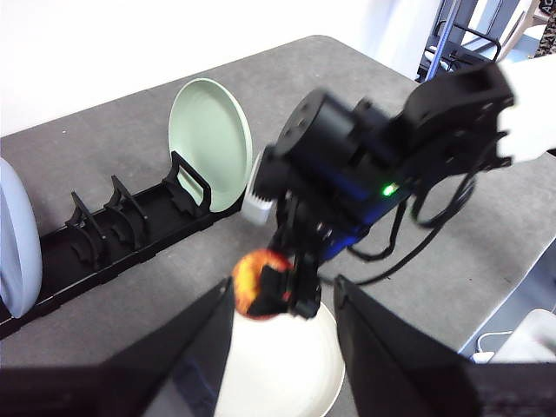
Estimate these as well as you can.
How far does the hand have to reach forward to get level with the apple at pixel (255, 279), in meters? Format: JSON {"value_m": 0.194}
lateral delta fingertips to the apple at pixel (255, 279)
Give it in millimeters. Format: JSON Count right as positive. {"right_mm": -26}
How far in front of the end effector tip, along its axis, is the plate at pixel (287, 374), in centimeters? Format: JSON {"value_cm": 26.4}
